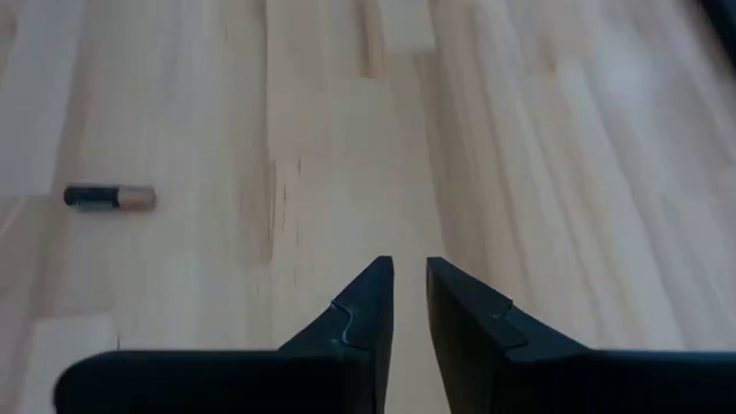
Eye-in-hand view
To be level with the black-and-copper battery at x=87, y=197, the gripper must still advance 4.7 inches.
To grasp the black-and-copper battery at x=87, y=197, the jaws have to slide left.
